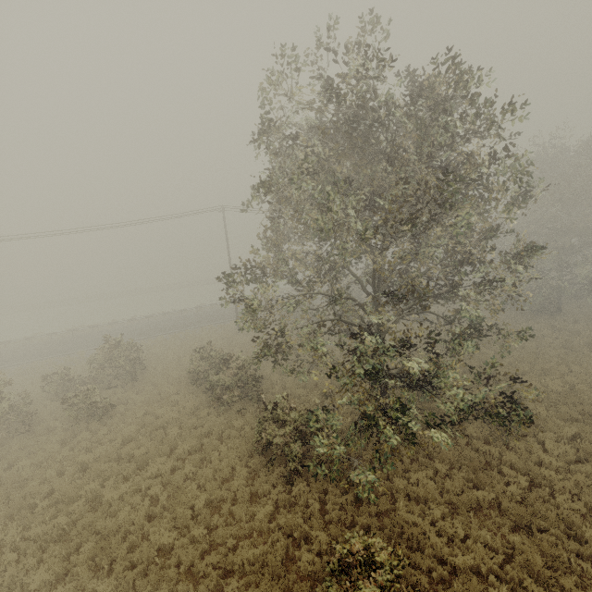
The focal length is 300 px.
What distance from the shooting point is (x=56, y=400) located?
18.8 metres

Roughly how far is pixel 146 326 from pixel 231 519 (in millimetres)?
29409

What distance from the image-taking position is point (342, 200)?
25.4 feet

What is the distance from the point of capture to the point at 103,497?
1128cm

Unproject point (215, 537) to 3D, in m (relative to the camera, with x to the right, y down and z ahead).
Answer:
(-2.47, 7.48, 9.15)

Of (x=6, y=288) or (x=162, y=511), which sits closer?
(x=162, y=511)

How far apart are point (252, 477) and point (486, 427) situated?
9.86 m

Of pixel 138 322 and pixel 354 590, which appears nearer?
pixel 354 590

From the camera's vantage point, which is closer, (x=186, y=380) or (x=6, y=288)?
(x=186, y=380)

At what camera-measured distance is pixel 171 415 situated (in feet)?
51.3

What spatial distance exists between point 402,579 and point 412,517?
178cm

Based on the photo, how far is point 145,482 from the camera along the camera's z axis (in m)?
11.6

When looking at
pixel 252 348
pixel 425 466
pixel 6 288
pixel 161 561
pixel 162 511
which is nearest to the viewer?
pixel 161 561

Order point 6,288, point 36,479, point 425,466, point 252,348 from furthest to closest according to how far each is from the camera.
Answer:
point 6,288, point 252,348, point 36,479, point 425,466

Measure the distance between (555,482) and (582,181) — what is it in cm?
2433

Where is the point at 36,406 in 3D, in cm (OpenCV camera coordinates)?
(-1567, 668, 1788)

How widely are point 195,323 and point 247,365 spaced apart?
19.8 meters

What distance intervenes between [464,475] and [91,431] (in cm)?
1759

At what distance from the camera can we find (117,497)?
10805 millimetres

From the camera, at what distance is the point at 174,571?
860 centimetres
